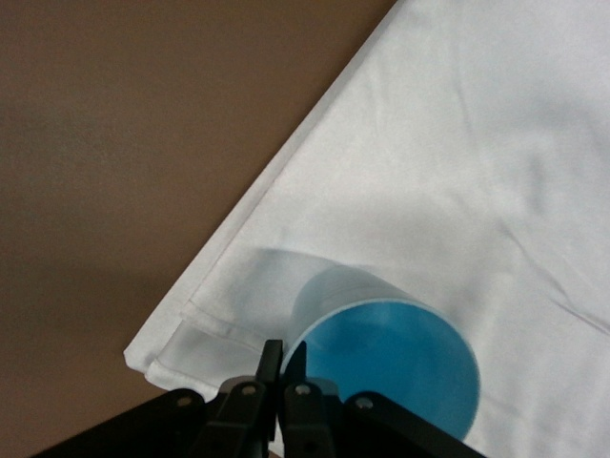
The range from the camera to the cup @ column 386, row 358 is 0.206 meters.
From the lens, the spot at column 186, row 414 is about 0.106 meters away.
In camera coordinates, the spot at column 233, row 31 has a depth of 0.208 meters.
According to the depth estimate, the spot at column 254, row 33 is 0.209 meters from the camera.
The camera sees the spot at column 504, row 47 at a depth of 0.225 meters.
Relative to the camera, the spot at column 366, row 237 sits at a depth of 0.229 meters.
